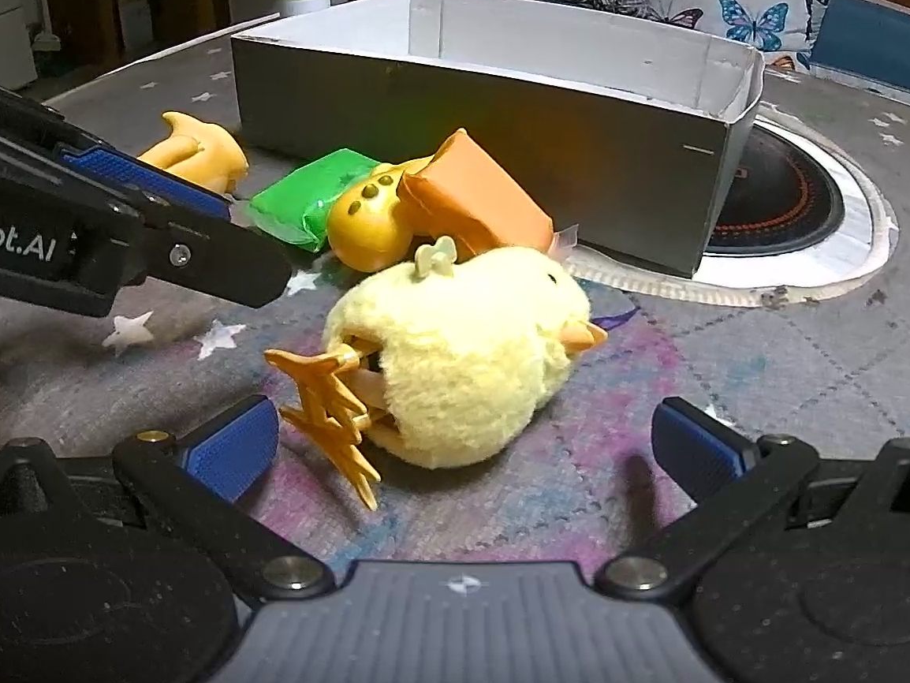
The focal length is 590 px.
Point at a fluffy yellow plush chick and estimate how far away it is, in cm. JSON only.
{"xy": [464, 353], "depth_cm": 13.4}
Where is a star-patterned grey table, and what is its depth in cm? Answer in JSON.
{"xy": [898, 345], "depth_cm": 19.3}
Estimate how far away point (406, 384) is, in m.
0.134
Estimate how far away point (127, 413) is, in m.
0.171
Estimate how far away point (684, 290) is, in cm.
22.9
